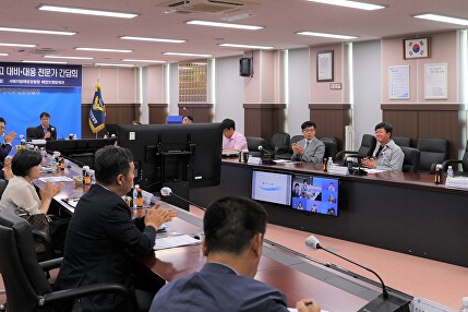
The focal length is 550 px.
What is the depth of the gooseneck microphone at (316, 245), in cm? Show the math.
Edges: (306, 237), (388, 292)
Actual size across the view ≈ 38.8 cm
Size in the image = √((388 − 306)² + (292 − 237)²) = 99 px
Depth = focal length × actual size ÷ size in the image = 550 × 38.8 ÷ 99 = 215.6 cm
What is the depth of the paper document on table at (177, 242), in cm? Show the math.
Edges: (153, 247), (200, 240)
Actual size across the view ≈ 26.2 cm
Size in the image = √((200 − 153)² + (247 − 240)²) = 48 px
Depth = focal length × actual size ÷ size in the image = 550 × 26.2 ÷ 48 = 300.2 cm
